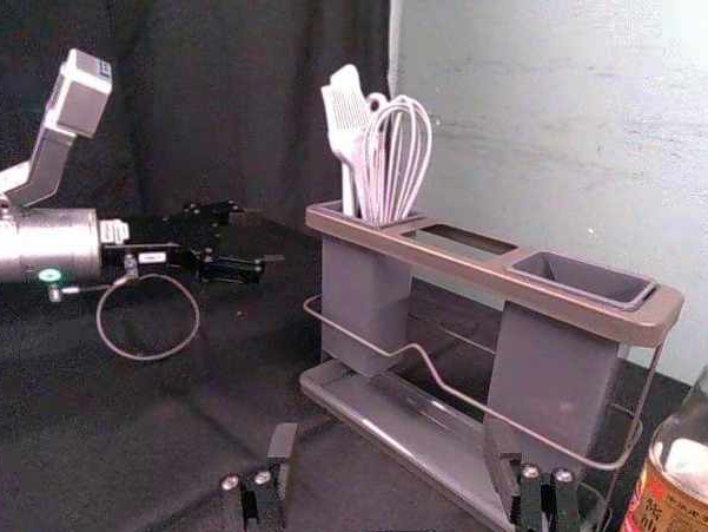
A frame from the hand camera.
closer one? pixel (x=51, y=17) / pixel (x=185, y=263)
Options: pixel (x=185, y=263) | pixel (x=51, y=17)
pixel (x=185, y=263)
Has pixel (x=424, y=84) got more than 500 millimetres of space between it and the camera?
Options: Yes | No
Yes
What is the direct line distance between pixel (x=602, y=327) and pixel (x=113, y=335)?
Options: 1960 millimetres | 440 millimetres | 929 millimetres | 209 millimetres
440 millimetres
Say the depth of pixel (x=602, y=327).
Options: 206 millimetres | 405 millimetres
206 millimetres
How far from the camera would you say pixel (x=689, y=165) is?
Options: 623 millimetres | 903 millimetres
623 millimetres
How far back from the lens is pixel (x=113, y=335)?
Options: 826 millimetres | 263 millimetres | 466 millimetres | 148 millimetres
466 millimetres
